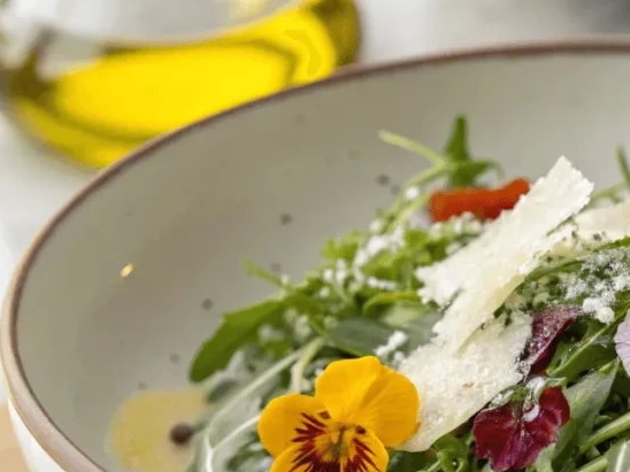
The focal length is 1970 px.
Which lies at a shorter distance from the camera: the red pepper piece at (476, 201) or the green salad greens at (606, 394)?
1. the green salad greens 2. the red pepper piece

1.

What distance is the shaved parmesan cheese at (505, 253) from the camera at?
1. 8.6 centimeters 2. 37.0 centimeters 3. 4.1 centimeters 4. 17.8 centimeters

2.

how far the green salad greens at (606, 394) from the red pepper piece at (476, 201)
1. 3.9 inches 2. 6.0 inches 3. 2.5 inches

1.

